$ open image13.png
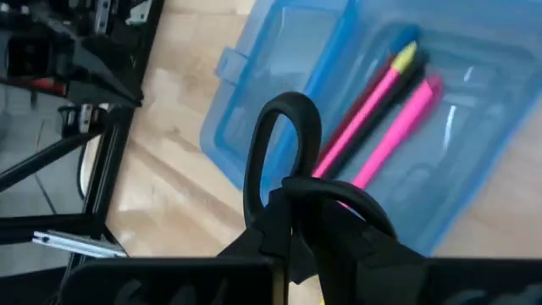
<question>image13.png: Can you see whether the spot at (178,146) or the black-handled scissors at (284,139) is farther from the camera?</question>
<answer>the spot at (178,146)</answer>
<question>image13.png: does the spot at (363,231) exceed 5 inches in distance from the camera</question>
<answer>no</answer>
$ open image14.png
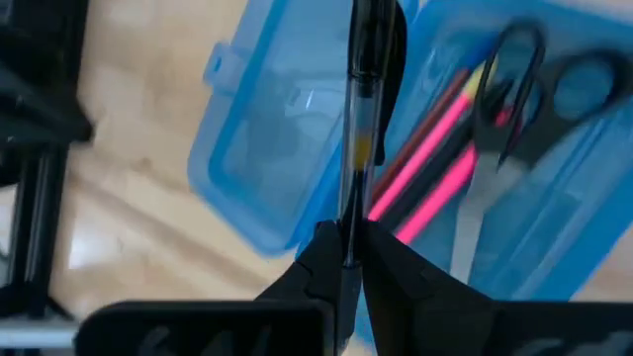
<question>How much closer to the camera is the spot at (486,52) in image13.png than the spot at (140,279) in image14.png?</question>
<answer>6.3 inches</answer>
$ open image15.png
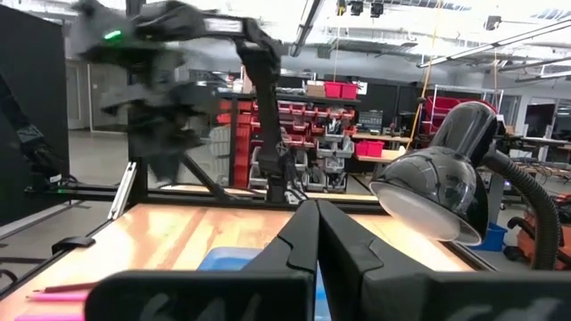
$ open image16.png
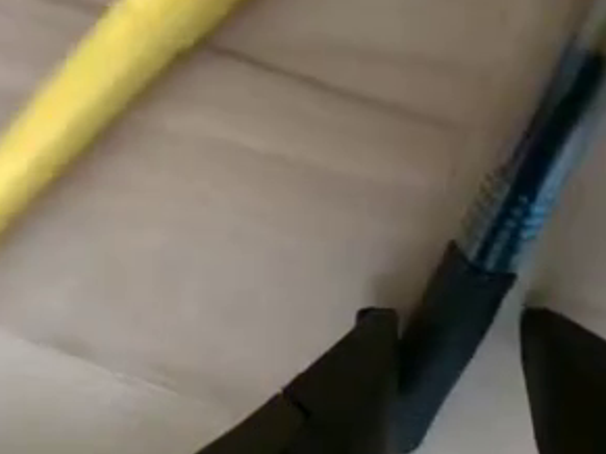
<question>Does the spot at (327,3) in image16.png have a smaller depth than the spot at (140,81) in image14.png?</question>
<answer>yes</answer>
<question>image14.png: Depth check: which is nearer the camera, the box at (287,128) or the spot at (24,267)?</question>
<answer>the box at (287,128)</answer>
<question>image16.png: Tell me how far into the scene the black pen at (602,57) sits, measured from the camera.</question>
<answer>2.9 inches</answer>
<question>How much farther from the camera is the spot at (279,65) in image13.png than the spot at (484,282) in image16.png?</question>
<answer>8.8 inches</answer>
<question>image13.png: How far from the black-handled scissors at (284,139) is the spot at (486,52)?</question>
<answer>6.8 inches</answer>
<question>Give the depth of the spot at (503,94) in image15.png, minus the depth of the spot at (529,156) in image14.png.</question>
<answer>165.2 inches</answer>
